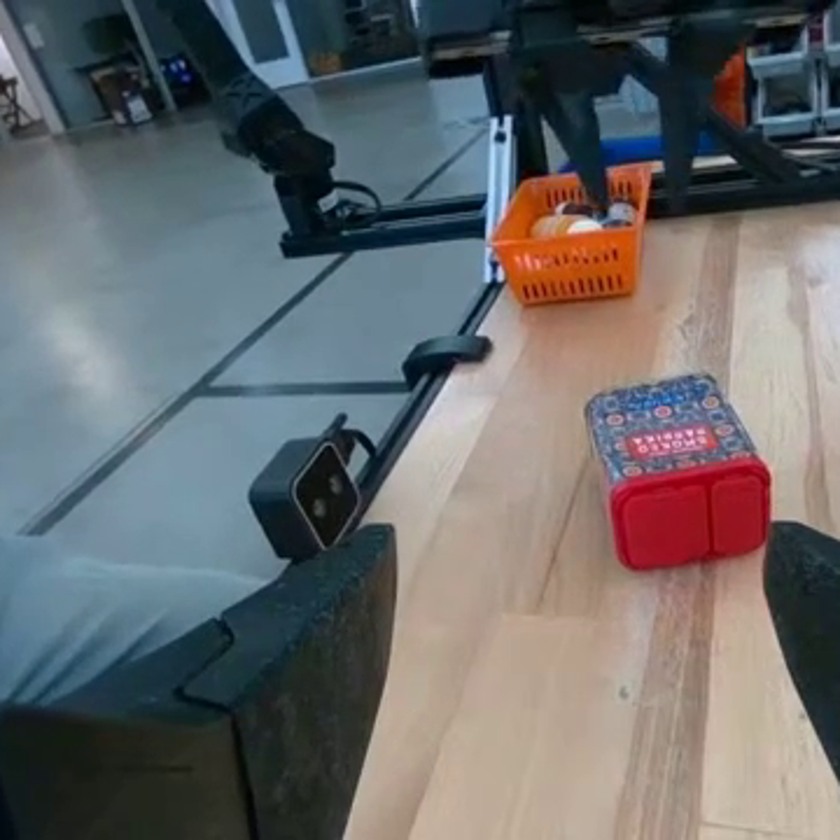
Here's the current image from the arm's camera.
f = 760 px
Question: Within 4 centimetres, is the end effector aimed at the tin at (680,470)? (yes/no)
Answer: no

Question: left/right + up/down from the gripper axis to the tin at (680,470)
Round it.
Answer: right by 6 centimetres; down by 7 centimetres

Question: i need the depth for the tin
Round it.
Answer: 31 centimetres

